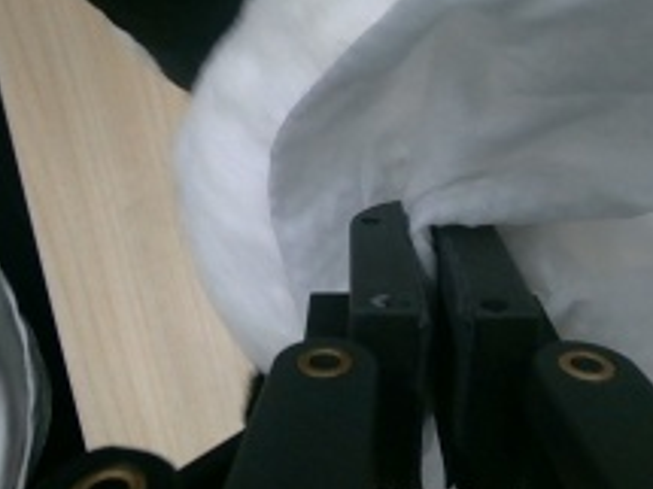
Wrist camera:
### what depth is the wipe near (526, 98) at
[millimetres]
89mm, roughly.

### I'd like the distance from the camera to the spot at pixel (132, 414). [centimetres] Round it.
Around 20cm.

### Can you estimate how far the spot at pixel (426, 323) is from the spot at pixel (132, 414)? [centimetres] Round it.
Somewhere around 15cm.

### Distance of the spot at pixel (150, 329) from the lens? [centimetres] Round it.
21cm or so.

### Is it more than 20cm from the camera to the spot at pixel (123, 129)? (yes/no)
Yes.

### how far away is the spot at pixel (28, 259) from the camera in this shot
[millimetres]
Depth: 331mm.

